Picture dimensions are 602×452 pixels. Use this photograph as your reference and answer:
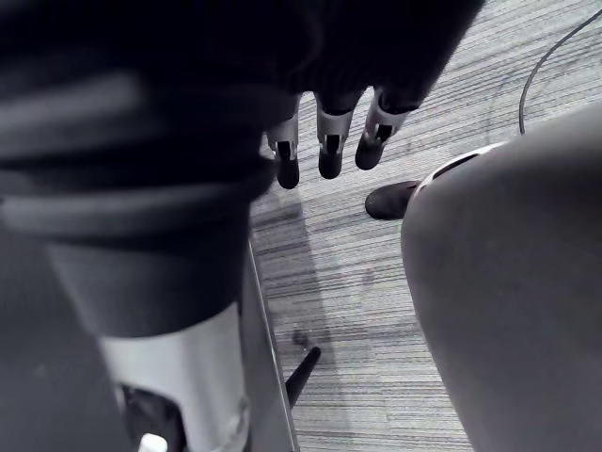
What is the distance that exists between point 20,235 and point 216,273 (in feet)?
0.71

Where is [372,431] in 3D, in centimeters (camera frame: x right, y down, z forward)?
(18.0, 44.2, 64.1)

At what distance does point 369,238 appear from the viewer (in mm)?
622

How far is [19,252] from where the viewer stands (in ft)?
0.63

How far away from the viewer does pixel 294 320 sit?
2.336 feet

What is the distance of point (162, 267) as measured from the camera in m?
0.06

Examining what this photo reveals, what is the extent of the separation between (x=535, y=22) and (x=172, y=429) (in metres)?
0.73

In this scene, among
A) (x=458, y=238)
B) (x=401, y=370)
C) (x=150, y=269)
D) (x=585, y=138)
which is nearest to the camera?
(x=150, y=269)

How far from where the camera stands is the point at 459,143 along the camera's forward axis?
0.54 m

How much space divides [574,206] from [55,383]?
315mm

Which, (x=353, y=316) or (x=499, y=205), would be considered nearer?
(x=499, y=205)

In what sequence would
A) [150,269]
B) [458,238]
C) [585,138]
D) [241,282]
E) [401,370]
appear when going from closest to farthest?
[150,269]
[241,282]
[585,138]
[458,238]
[401,370]

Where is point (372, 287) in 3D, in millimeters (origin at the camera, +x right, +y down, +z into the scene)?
(173, 113, 625)

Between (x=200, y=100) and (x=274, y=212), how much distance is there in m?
0.68

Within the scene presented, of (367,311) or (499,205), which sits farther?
(367,311)

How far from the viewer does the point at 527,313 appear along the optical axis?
13.6cm

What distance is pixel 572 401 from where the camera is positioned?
122mm

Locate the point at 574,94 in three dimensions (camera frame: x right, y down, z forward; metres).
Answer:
(0.464, -0.233, 0.459)

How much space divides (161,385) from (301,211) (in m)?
0.63

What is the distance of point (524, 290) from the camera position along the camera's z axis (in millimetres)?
136

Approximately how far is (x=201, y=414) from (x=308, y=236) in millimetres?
617

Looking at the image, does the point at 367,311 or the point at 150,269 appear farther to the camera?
the point at 367,311

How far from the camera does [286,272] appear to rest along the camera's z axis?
2.350ft
